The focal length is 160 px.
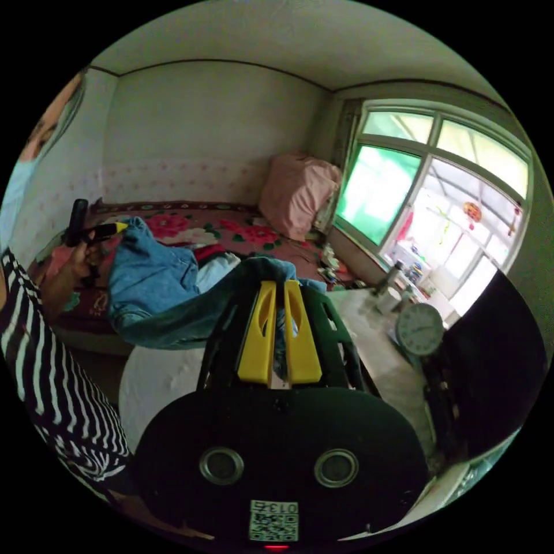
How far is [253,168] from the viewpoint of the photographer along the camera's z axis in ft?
6.57

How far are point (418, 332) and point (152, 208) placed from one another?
2.93 meters

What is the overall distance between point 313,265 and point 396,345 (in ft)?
3.00

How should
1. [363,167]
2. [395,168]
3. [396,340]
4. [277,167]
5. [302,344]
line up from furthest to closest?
[277,167] → [363,167] → [395,168] → [396,340] → [302,344]

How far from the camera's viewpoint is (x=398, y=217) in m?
1.15

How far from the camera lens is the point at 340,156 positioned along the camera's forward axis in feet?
4.89

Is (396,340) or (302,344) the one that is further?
(396,340)

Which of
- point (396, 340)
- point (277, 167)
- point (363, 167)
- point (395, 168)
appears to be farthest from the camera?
point (277, 167)

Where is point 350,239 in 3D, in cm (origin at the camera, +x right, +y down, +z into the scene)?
(76.8, -43.0, 156.4)

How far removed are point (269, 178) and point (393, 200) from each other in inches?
63.45

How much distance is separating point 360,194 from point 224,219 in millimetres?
1596

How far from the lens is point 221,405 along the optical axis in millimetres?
43

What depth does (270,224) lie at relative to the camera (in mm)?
1911

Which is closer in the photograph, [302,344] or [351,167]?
[302,344]

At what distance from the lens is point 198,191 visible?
1946mm

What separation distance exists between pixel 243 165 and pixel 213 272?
6.480ft

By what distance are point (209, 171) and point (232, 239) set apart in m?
1.30

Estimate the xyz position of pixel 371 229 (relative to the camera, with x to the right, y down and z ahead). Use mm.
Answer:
(970, -518, 1458)

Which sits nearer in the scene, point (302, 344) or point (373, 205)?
point (302, 344)

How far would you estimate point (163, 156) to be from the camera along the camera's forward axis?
1.44 m

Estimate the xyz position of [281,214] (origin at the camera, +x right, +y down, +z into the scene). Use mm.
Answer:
(49, -734, 1717)

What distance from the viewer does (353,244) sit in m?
1.53

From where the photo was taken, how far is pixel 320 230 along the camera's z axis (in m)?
1.80
